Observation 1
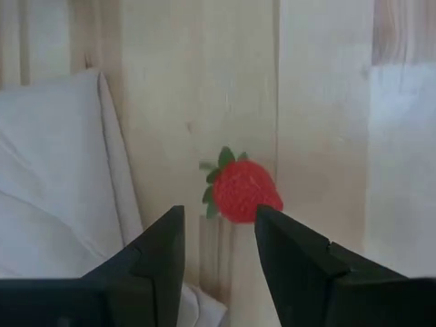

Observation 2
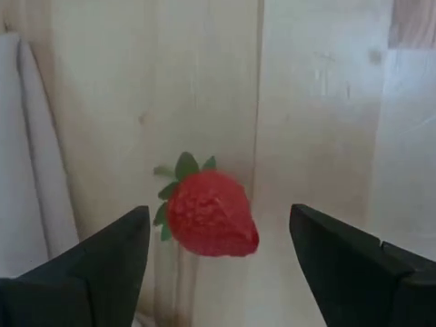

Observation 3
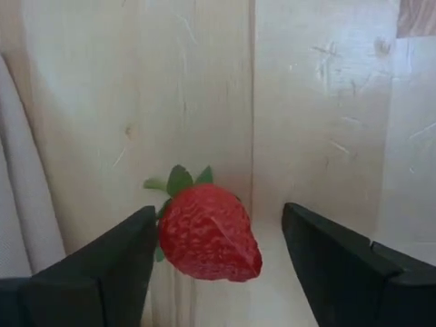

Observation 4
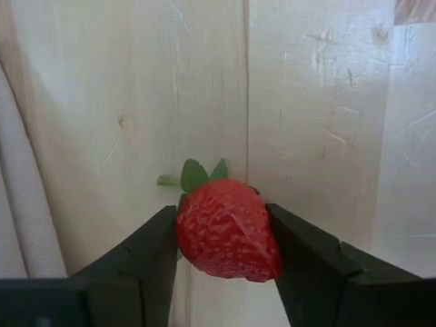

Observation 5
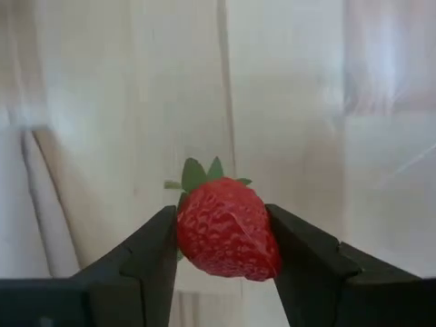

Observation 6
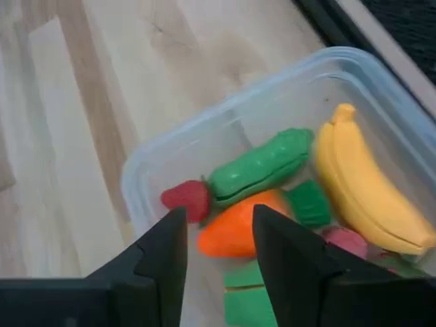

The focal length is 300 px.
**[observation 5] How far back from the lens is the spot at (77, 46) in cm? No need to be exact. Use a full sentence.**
The camera is separated from the spot at (77, 46) by 14 centimetres.

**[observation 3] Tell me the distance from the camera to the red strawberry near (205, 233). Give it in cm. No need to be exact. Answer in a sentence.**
The camera's distance to the red strawberry near (205, 233) comes out to 9 centimetres.

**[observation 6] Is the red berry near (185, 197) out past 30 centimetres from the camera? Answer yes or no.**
no

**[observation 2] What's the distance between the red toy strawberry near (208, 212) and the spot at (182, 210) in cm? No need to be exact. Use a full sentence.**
Measured in 3D, the distance from the red toy strawberry near (208, 212) to the spot at (182, 210) is 1 centimetre.

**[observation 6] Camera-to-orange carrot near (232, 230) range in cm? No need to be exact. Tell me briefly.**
The orange carrot near (232, 230) sits 20 centimetres from the camera.

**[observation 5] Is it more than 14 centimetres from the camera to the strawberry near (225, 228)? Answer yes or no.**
no

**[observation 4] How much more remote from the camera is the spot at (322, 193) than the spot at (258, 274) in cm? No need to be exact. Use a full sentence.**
Along the depth axis, the spot at (322, 193) lies beyond the spot at (258, 274) by 2 centimetres.

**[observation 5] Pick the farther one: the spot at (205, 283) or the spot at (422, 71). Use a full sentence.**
Looking at the spot at (205, 283) and the spot at (422, 71), the one further back is the spot at (205, 283).

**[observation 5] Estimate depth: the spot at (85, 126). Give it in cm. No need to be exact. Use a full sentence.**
The estimated depth of the spot at (85, 126) from the camera is 14 centimetres.

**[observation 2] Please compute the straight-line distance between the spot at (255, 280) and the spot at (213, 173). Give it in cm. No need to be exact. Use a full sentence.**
The 3D distance between the spot at (255, 280) and the spot at (213, 173) comes to 6 centimetres.

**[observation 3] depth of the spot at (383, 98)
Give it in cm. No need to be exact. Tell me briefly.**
The spot at (383, 98) is at a depth of 10 centimetres.

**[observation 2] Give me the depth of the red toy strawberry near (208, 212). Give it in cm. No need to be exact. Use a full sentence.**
Along the camera's viewing axis, the red toy strawberry near (208, 212) is 10 centimetres out.

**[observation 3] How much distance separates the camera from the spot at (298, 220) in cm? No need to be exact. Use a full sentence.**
The spot at (298, 220) has a depth from the camera of 10 centimetres.

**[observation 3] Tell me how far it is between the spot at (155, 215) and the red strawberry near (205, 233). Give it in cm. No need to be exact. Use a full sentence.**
Taking depth into account, the spot at (155, 215) and the red strawberry near (205, 233) are 2 centimetres apart.

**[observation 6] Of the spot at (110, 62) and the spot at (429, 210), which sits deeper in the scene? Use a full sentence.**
Comparing the spot at (110, 62) with the spot at (429, 210), the object at greater depth is the spot at (110, 62).

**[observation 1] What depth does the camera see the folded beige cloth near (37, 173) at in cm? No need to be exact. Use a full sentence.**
By my estimate, the folded beige cloth near (37, 173) is 17 centimetres from the camera.

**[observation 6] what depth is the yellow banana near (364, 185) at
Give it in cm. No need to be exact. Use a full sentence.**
The camera is separated from the yellow banana near (364, 185) by 19 centimetres.

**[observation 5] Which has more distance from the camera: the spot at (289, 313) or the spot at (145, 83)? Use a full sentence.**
Of the spot at (145, 83) and the spot at (289, 313), the more distant from the viewpoint is the spot at (145, 83).

